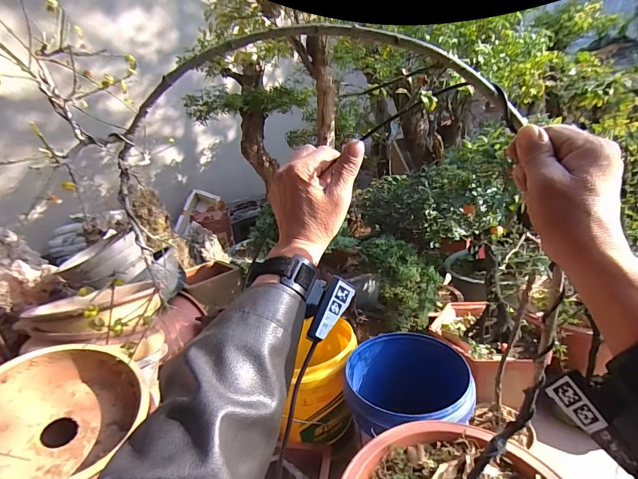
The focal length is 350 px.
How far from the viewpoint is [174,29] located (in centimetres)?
230.7

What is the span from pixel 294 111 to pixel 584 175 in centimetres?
202.5

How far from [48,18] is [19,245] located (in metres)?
1.398

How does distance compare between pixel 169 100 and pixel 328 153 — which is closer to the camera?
pixel 328 153

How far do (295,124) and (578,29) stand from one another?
5.927 ft

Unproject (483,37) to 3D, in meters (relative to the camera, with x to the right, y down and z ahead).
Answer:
(0.730, -0.895, 1.540)

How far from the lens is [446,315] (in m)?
1.273

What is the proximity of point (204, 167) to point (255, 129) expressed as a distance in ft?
2.668

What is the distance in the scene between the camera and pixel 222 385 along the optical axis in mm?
263

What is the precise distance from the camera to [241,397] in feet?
0.869

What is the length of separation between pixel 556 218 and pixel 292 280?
22.7 centimetres

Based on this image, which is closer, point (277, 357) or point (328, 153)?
point (277, 357)

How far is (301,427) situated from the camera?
967 mm

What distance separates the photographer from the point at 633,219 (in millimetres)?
1405

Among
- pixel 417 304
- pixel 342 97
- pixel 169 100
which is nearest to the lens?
pixel 417 304

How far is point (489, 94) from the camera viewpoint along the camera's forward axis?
1.025 feet

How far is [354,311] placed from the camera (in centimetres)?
146.1

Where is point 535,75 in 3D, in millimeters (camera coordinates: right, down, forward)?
(810, -612, 1304)

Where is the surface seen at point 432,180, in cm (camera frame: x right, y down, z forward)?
(39.6, -20.6, 121.7)

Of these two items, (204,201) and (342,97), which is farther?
(204,201)

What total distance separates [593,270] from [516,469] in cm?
36.6

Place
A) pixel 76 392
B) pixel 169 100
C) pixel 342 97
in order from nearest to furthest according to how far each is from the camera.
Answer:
pixel 76 392 < pixel 342 97 < pixel 169 100

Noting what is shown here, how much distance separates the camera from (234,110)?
1.896m
